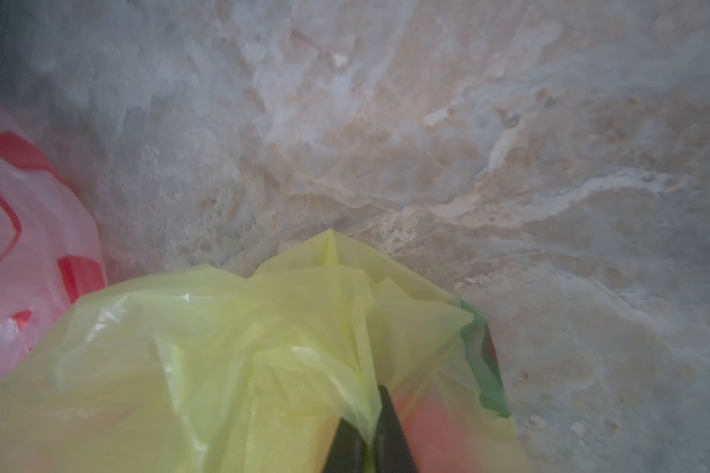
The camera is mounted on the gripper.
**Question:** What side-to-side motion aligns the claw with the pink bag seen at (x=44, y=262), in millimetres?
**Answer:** left: 199 millimeters

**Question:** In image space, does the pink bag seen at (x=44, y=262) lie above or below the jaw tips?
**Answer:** above

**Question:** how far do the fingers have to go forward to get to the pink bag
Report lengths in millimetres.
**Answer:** around 81 millimeters

